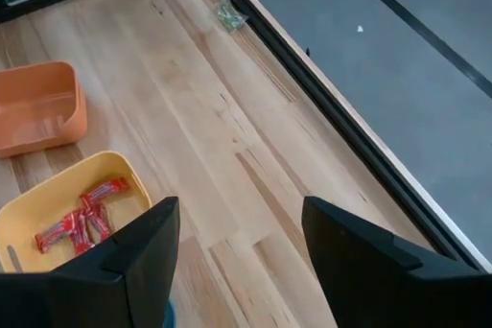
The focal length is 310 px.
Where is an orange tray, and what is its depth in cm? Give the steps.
Position in the image: (16, 113)
Opposite edges: (7, 70), (22, 152)
Apparent size = √((22 - 7)² + (152 - 70)²) = 83 px
Physical size ≈ 11.6 cm
Distance = focal length × physical size / apparent size = 310 × 11.6 / 83 = 43.3 cm
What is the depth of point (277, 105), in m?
0.453
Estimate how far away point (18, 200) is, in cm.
33.5
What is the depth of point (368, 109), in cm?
155.2
